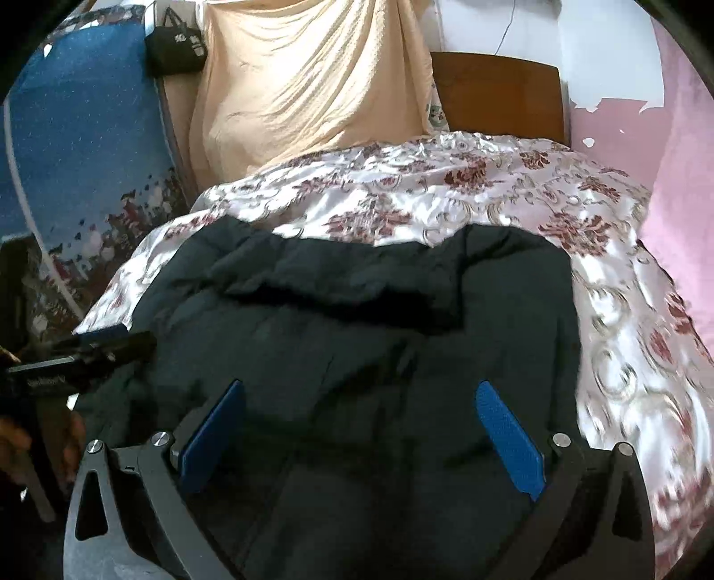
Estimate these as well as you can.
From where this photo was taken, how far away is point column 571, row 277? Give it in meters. ~0.220 m
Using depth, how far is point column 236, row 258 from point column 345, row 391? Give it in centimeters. ~18.4 cm
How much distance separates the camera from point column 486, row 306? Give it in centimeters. ~21.3 cm
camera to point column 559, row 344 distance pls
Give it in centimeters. ~17.8 cm
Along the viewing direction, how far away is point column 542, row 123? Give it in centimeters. ~96.4 cm
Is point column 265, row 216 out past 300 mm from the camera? Yep
